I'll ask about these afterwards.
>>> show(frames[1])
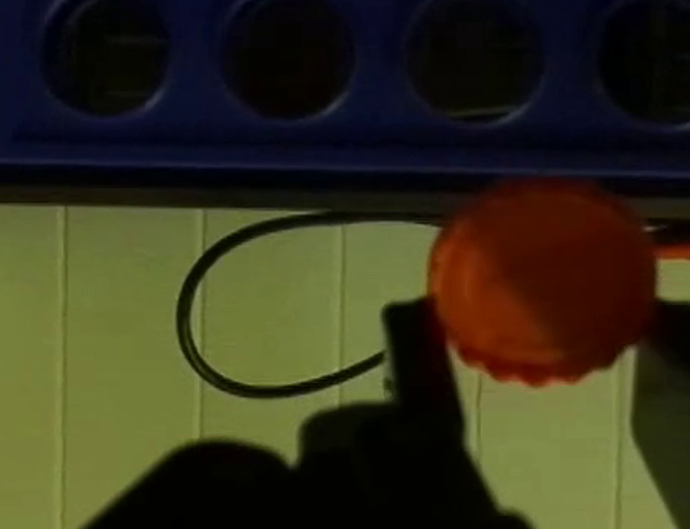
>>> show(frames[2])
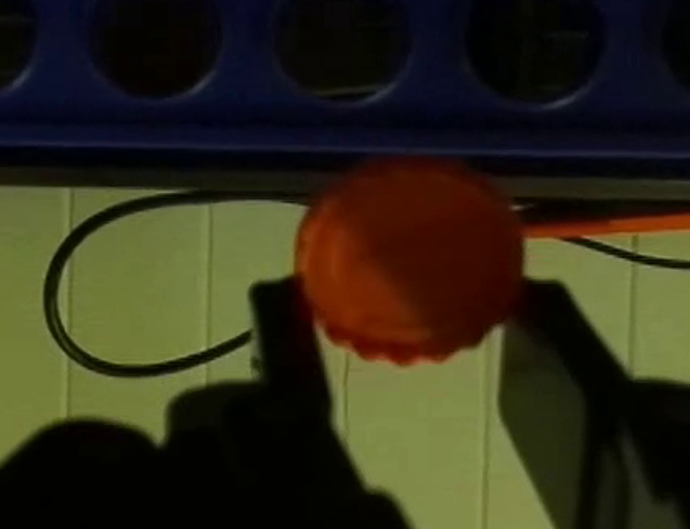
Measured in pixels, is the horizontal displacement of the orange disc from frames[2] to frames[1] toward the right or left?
right
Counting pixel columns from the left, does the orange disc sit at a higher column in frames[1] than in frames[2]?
yes
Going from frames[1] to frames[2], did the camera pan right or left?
right
